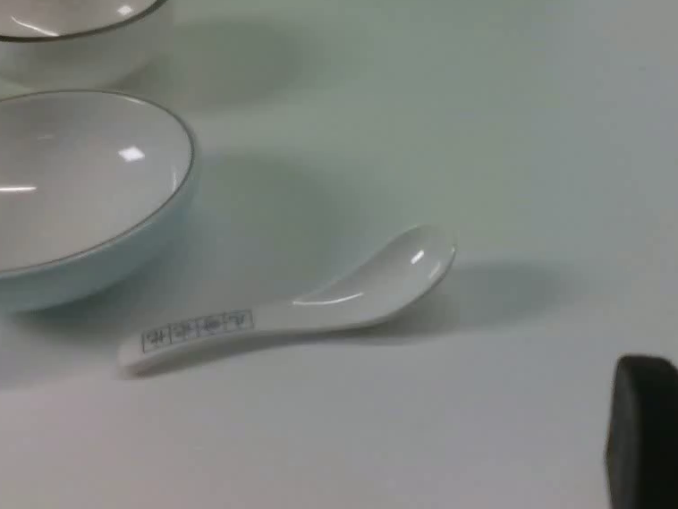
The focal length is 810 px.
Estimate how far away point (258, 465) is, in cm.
27.0
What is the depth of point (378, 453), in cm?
27.5
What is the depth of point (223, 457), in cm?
27.2
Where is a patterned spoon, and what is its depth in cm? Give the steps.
Pixel: (291, 312)
Endpoints: (130, 377), (455, 253)
Size in pixels = √((455 − 130)² + (377 − 253)²) = 348 px
Physical size ≈ 12.9 cm
Depth = focal length × physical size ÷ size in pixels = 810 × 12.9 ÷ 348 = 30.0 cm
